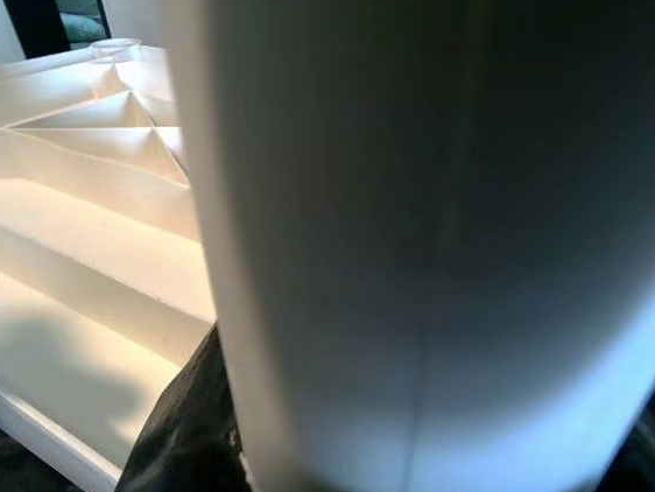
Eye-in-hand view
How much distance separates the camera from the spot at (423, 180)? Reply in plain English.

Looks like 4.7 centimeters.

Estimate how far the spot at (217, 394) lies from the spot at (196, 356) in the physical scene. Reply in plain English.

Just about 0.9 centimeters.

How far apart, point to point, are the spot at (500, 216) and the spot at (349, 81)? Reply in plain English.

It comes to 2.0 centimeters.

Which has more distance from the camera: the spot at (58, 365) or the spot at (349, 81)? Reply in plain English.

That's the spot at (58, 365).

